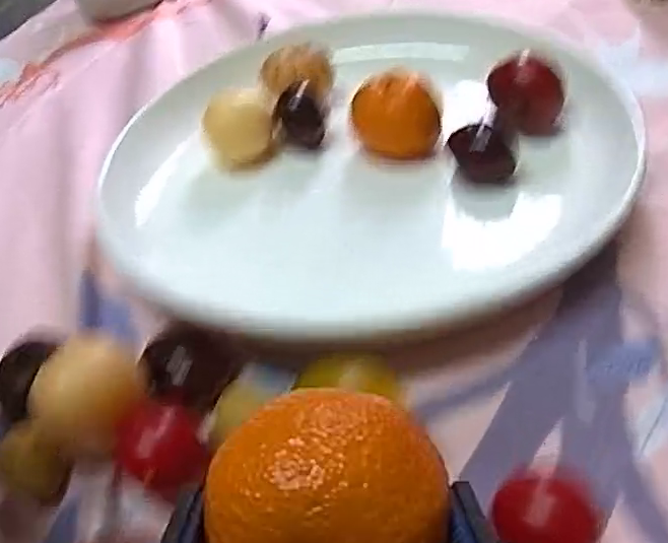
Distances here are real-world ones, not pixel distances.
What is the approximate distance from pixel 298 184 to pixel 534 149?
0.12 m

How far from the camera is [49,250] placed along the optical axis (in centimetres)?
31.1

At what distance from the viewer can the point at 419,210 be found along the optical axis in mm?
272

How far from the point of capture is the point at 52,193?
1.158ft

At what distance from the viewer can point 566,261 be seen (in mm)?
198

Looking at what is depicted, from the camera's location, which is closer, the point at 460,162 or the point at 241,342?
the point at 241,342

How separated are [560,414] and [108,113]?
36.2cm

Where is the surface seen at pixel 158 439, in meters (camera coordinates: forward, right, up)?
(0.184, -0.055, -0.052)

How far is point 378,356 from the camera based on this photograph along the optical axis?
0.22 meters

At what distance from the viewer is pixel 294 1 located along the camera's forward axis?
50.5 cm

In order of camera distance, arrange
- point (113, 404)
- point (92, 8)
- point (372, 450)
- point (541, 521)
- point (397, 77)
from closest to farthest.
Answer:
point (372, 450)
point (541, 521)
point (113, 404)
point (397, 77)
point (92, 8)

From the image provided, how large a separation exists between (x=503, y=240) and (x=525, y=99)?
7.9cm

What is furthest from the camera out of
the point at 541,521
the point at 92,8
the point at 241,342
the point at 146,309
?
the point at 92,8

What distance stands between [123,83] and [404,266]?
0.31 m

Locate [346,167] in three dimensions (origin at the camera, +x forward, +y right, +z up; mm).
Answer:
(303, 6, 51)

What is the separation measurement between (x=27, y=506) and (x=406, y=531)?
16.6cm

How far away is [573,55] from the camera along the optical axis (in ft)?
0.99

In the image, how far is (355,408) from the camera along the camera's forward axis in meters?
0.11

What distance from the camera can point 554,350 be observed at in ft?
0.68

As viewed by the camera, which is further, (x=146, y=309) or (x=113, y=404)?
(x=146, y=309)

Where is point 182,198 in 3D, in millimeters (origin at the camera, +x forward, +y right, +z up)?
(307, -76, 38)

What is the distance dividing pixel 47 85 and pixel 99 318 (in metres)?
0.33

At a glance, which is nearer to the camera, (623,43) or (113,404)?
(113,404)
